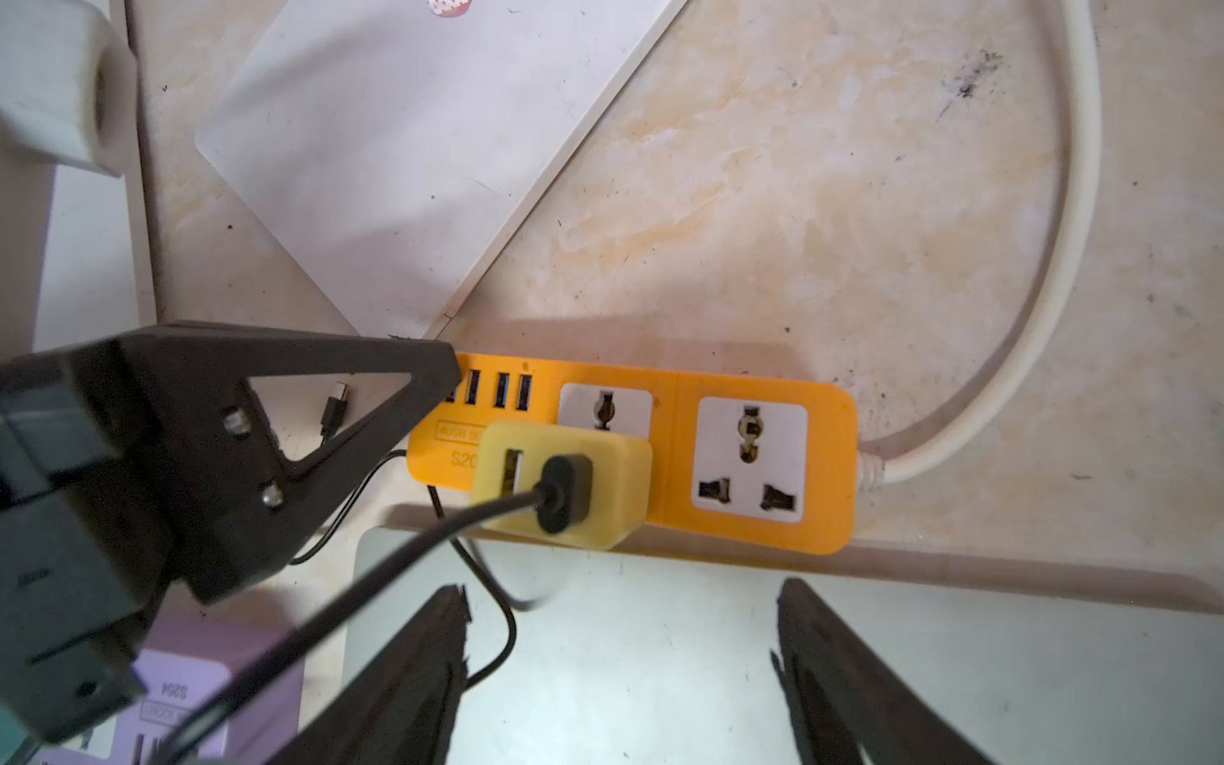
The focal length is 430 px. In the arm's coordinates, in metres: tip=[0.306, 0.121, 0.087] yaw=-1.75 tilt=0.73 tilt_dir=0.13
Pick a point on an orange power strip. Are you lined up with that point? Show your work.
Orange power strip: at (668, 456)
Going straight down, the gripper lands at: (664, 567)
Gap right in the image ≈ 0.005 m
Gap up in the image ≈ 0.036 m
Image right, in the arm's axes = (cos(yaw), sin(yaw)) = (cos(-1.75), sin(-1.75)) = (-0.178, -0.984)
Image up, in the arm's axes = (-sin(yaw), cos(yaw)) = (0.984, -0.178)
Move = gap right × image right + gap up × image up = 0.005 × (-0.178, -0.984) + 0.036 × (0.984, -0.178) = (0.035, -0.011) m
Target = tip + move = (0.306, 0.121) + (0.035, -0.011) = (0.341, 0.110) m
Distance to move = √(0.035² + (-0.011)²) = 0.037 m
Lined up (within 0.02 m)? 0.037 ≥ 0.02, so no
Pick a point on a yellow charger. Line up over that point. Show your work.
Yellow charger: at (620, 486)
Going straight down, the gripper lands at: (664, 567)
Gap right in the image ≈ 0.000 m
Gap up in the image ≈ 0.027 m
Image right, in the arm's axes = (cos(yaw), sin(yaw)) = (cos(-1.75), sin(-1.75)) = (-0.178, -0.984)
Image up, in the arm's axes = (-sin(yaw), cos(yaw)) = (0.984, -0.178)
Move = gap right × image right + gap up × image up = 0.000 × (-0.178, -0.984) + 0.027 × (0.984, -0.178) = (0.027, -0.005) m
Target = tip + move = (0.306, 0.121) + (0.027, -0.005) = (0.333, 0.116) m
Distance to move = √(0.027² + (-0.005)²) = 0.027 m
Already lined up (within 0.02 m)? 0.027 ≥ 0.02, so no
